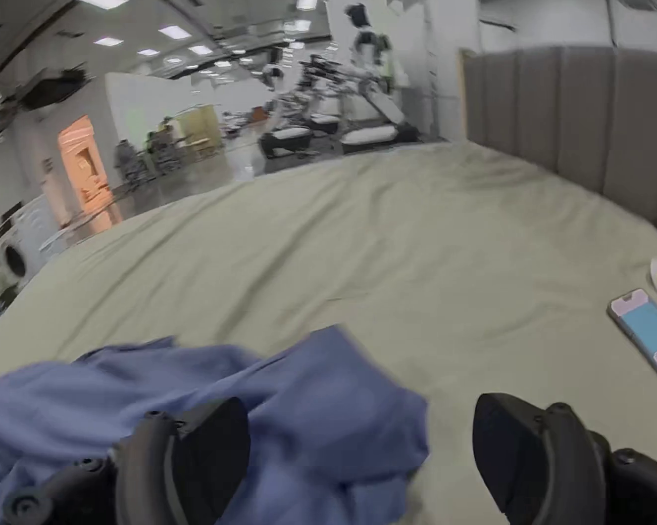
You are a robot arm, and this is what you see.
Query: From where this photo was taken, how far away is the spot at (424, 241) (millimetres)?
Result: approx. 386 millimetres
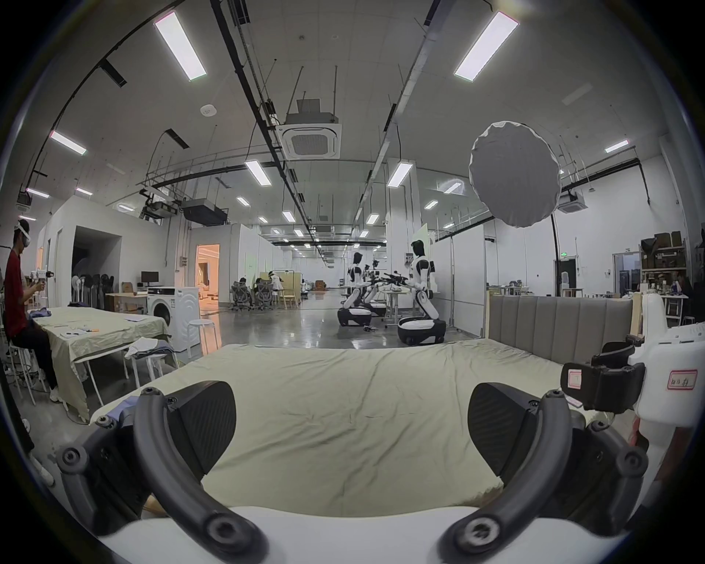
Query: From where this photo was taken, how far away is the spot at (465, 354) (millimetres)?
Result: approx. 1130 millimetres
